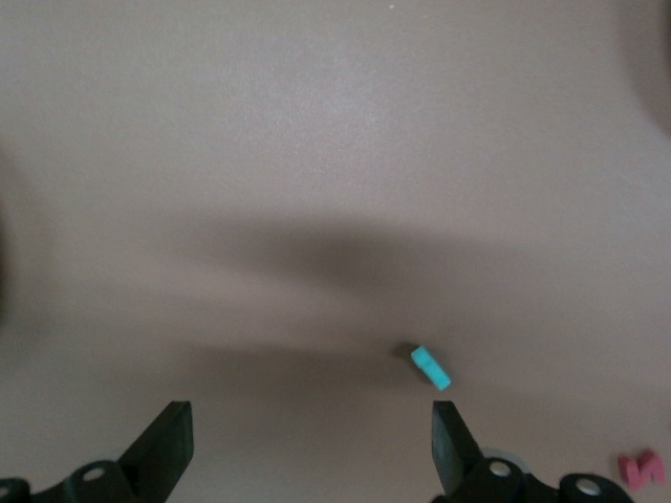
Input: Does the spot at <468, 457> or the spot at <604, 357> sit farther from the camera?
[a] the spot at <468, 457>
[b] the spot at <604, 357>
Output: [b]
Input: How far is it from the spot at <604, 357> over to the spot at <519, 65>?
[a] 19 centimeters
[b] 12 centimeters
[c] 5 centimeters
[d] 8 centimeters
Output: [a]
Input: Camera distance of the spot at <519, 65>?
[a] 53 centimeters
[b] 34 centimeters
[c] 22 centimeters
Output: [c]
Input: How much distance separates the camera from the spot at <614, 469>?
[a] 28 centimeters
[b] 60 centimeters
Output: [a]
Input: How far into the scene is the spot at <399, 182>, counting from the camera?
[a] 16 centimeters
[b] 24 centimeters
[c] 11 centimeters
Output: [b]
